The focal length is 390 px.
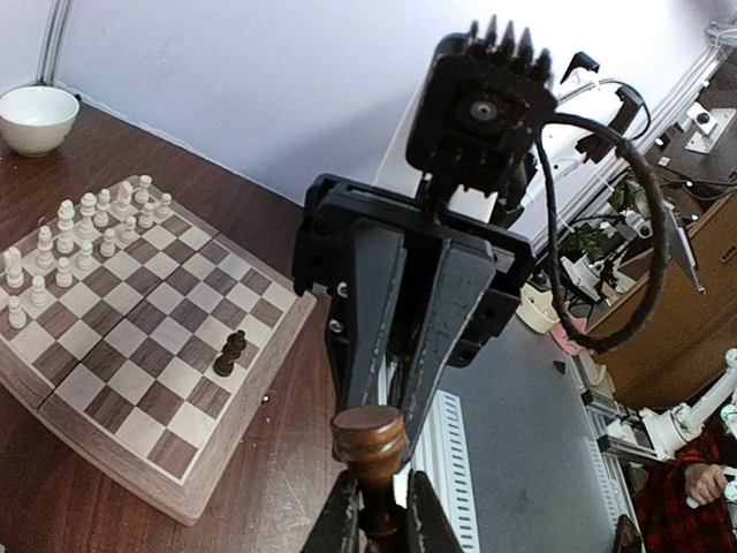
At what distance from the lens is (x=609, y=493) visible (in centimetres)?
54.9

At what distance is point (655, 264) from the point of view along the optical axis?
0.123 metres

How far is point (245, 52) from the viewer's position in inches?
20.10

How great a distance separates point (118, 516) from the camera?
0.203 metres

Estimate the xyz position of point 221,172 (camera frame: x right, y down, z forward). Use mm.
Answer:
(-249, -183, 560)

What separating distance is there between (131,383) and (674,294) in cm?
285.8

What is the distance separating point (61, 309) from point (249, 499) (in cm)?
22.6

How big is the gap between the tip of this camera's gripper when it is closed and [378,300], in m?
0.058

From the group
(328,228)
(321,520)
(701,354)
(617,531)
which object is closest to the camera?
(321,520)

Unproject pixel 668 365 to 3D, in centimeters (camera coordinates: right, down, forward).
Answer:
(187.1, 50.1, 199.7)

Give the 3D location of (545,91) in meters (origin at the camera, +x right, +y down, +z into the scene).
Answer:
(0.044, -0.052, 0.087)

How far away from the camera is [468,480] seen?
0.413 m

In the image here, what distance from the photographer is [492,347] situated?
0.649m

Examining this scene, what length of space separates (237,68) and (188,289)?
0.397 metres

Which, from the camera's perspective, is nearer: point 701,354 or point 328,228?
point 328,228

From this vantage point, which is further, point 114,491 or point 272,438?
point 272,438

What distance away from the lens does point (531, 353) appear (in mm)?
727

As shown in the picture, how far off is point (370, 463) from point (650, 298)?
12.5cm

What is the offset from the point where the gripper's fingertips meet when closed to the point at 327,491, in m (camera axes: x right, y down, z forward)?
(-0.048, 0.132, 0.226)

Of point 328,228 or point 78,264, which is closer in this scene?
point 328,228

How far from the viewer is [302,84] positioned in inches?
21.69

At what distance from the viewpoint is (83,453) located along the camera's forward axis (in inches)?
8.25

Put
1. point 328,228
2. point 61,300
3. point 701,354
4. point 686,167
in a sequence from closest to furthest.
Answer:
point 328,228
point 61,300
point 686,167
point 701,354

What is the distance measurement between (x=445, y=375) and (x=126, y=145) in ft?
1.903

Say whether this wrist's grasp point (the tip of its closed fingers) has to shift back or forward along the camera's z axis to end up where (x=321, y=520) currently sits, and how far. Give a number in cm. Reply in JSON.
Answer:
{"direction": "back", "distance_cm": 2.4}

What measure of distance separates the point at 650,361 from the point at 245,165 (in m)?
2.615

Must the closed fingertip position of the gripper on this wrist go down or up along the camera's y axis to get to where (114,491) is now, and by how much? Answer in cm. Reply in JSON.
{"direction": "down", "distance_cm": 9.7}
